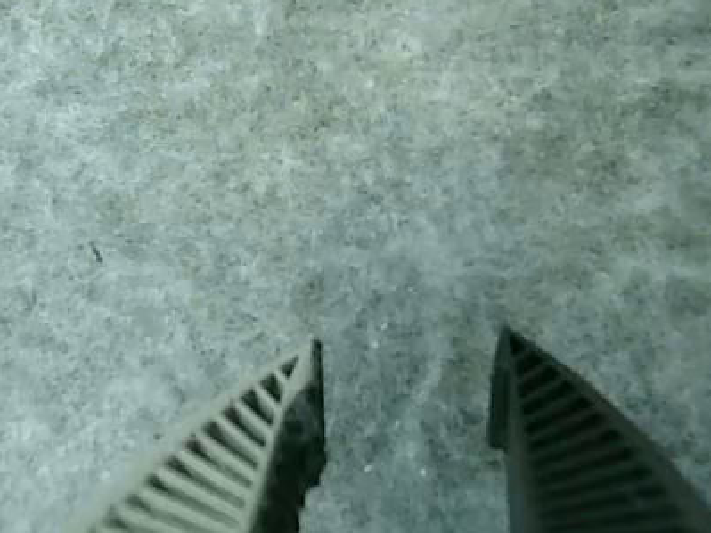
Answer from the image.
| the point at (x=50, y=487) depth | 15.8 cm |
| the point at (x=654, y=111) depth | 15.6 cm |
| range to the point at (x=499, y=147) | 15.9 cm |
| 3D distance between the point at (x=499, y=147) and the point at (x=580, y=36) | 2.9 cm |
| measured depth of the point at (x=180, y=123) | 17.1 cm |
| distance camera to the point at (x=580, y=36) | 16.2 cm |
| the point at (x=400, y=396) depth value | 15.1 cm |
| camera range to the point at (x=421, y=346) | 15.3 cm |
